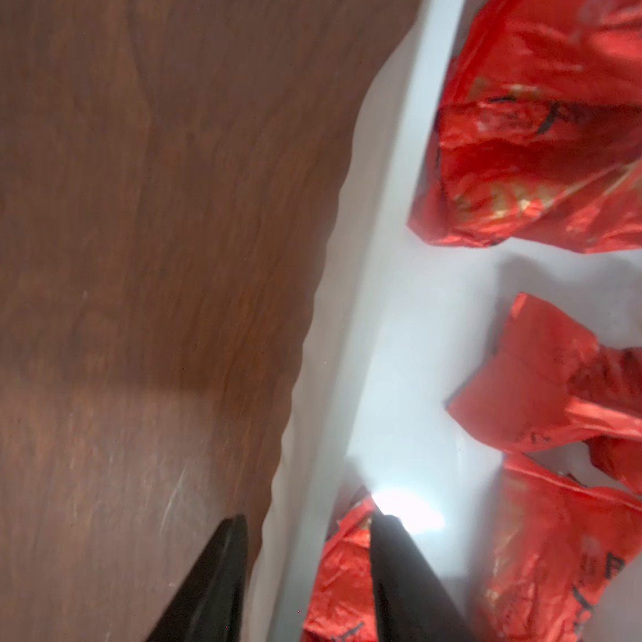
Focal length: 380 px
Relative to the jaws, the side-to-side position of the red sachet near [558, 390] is 82 mm to the right.
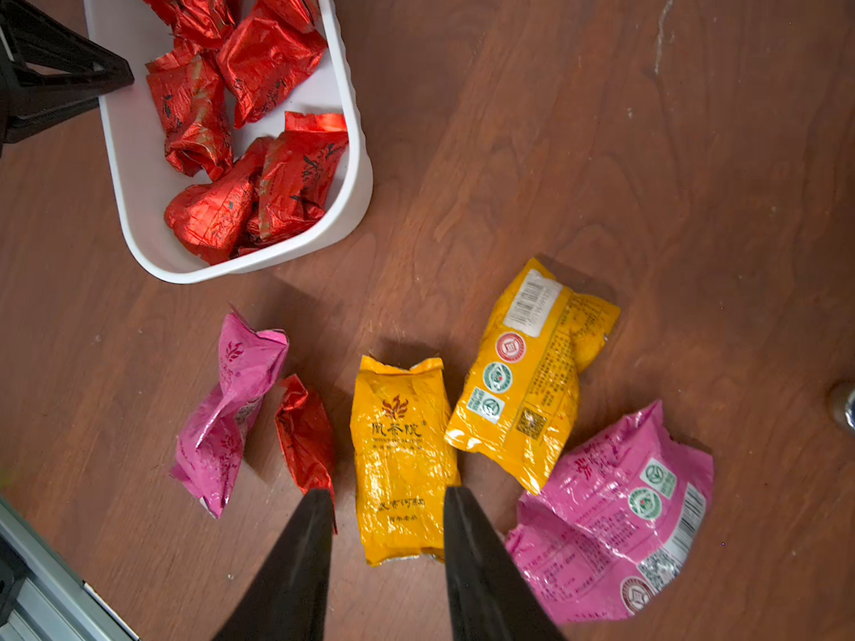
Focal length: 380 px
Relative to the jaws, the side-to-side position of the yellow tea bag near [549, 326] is 79 mm to the right.
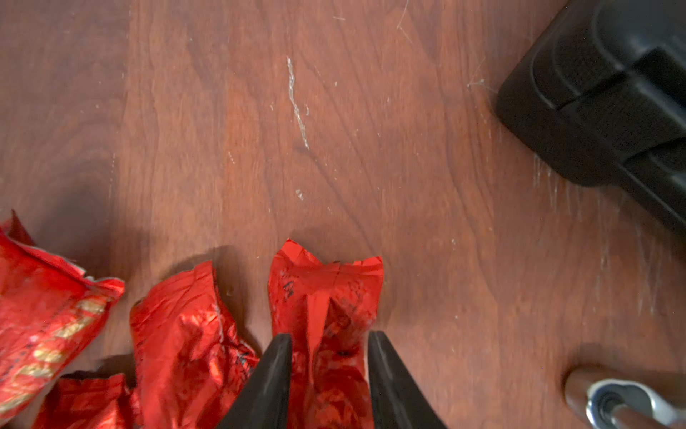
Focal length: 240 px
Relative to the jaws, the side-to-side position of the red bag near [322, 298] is 5 mm to the left.
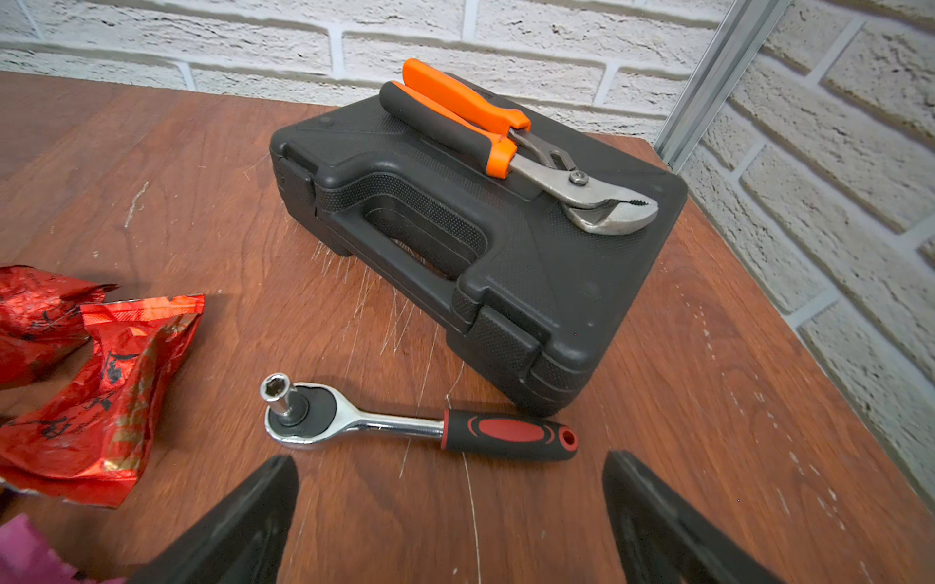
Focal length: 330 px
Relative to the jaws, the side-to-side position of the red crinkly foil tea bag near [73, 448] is 152 mm to the left.
